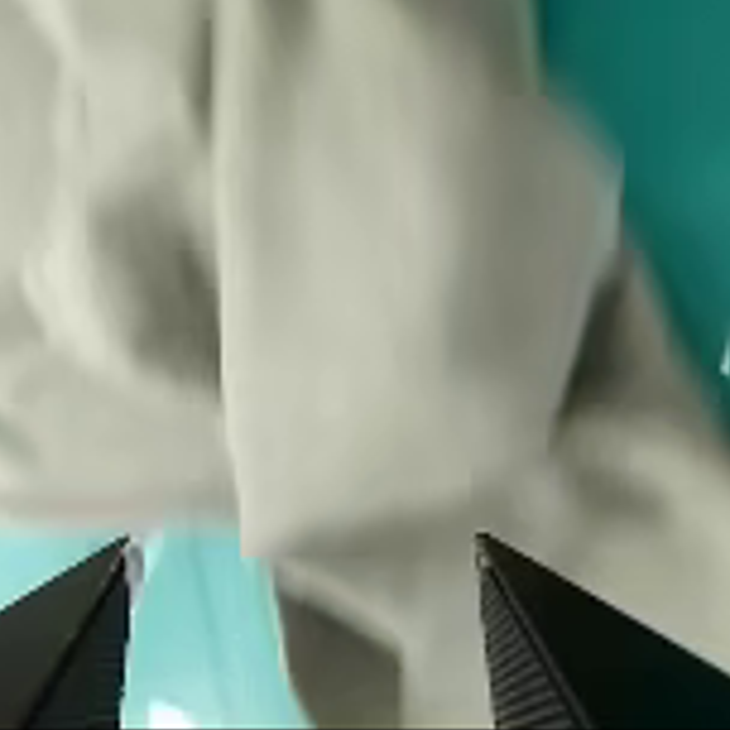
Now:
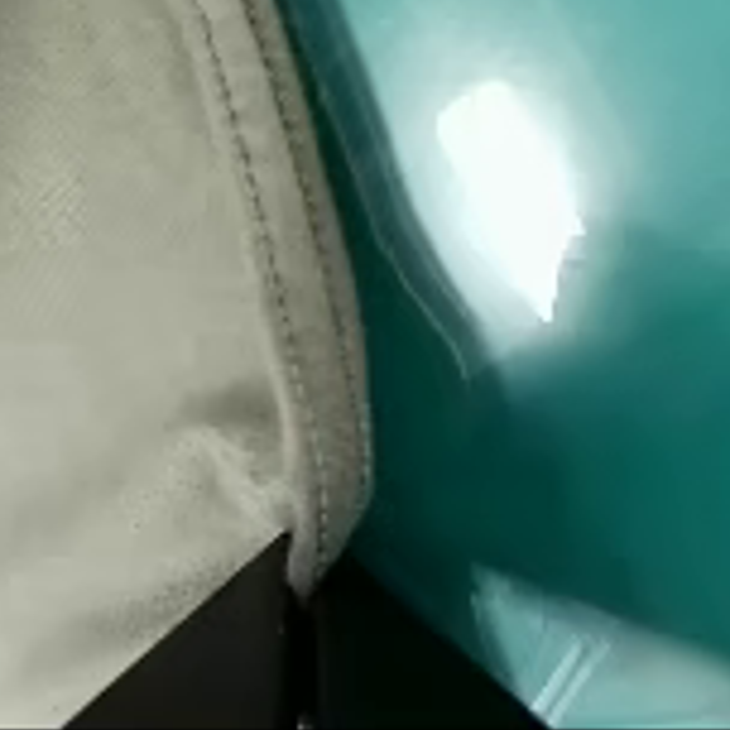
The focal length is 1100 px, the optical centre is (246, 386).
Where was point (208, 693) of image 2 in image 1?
on the gripper
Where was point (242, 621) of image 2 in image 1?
on the gripper
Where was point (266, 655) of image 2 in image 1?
on the gripper
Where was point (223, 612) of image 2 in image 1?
on the gripper
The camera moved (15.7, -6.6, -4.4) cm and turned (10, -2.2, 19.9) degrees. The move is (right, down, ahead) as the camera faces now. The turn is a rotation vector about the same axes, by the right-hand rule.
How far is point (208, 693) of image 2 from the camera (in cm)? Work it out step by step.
Match in image 1: it moves with the camera, so can't triangulate
Estimated depth ≈ 11.2 cm
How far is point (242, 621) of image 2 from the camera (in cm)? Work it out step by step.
Match in image 1: it moves with the camera, so can't triangulate
Estimated depth ≈ 13.1 cm
